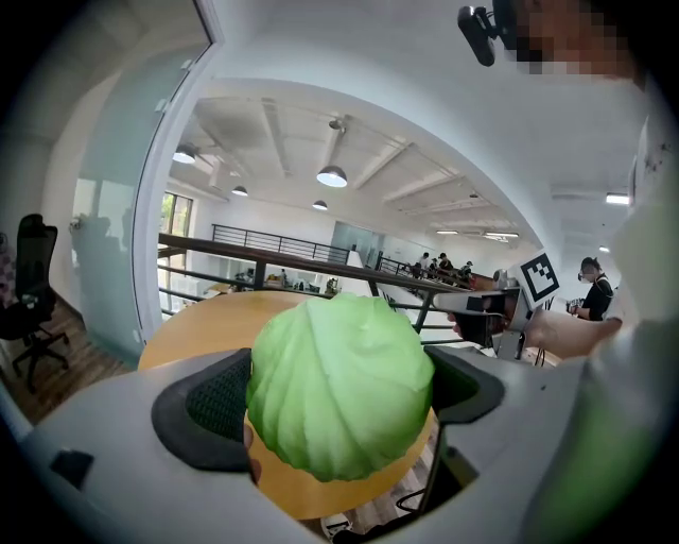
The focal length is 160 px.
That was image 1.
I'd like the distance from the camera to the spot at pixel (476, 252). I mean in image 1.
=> 550 cm
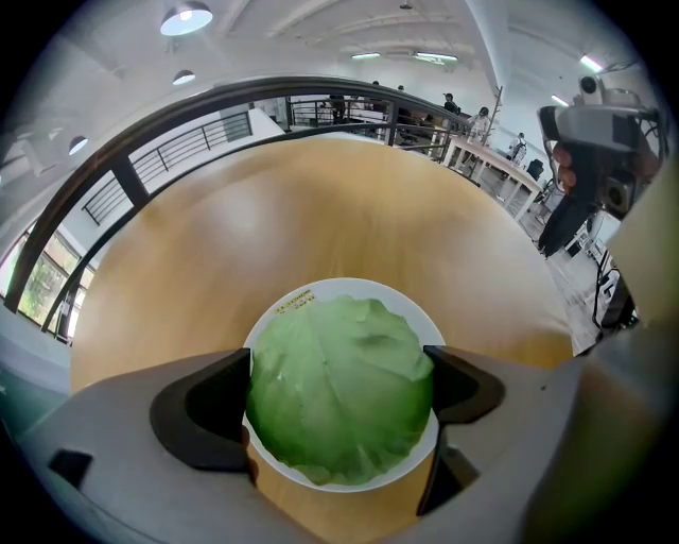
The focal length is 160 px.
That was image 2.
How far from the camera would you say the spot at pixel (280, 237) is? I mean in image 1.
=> 624 cm
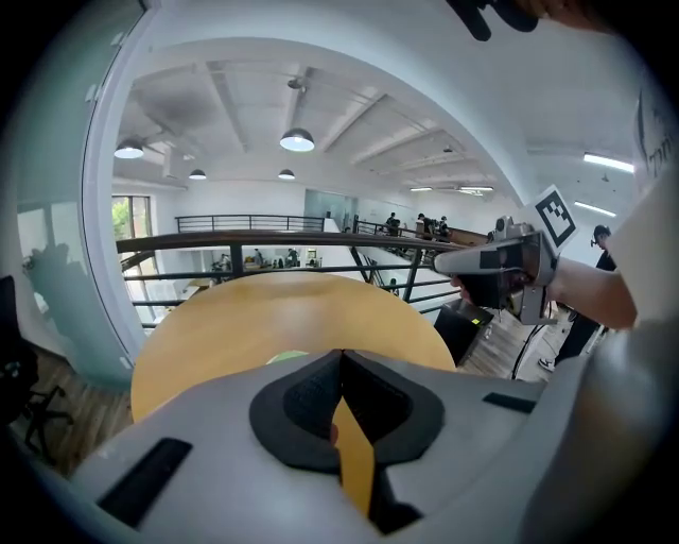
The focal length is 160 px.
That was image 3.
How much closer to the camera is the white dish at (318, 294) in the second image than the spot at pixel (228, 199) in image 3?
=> 480 cm
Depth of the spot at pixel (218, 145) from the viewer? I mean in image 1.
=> 310 cm
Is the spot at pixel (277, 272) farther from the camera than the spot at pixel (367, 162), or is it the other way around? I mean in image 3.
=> the spot at pixel (367, 162)
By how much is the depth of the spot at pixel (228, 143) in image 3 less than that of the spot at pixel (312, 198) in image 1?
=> 239 cm
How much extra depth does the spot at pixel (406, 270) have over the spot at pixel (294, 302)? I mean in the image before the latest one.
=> 3 cm
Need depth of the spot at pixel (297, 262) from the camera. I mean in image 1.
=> 101 cm
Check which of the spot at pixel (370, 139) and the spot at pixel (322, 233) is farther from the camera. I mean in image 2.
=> the spot at pixel (370, 139)
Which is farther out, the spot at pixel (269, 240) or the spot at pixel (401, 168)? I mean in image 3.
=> the spot at pixel (401, 168)
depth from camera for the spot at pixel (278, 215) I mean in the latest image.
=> 588 cm
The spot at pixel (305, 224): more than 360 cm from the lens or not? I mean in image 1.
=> yep
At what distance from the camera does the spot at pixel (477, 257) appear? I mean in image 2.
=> 17 cm
